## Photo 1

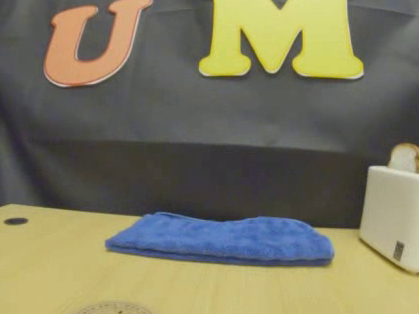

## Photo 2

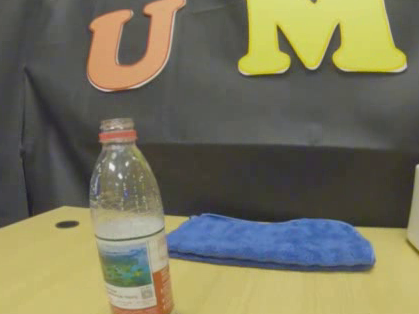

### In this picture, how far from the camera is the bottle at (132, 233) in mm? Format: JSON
{"answer_mm": 232}

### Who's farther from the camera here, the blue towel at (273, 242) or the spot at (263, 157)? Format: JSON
{"answer": "spot at (263, 157)"}

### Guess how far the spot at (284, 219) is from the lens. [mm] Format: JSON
{"answer_mm": 684}

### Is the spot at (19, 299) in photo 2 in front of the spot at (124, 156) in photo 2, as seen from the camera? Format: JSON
{"answer": false}

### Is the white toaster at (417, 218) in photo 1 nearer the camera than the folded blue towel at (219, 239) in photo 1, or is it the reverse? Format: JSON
{"answer": "white toaster"}

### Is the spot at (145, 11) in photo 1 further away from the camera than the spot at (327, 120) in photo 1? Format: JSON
{"answer": true}

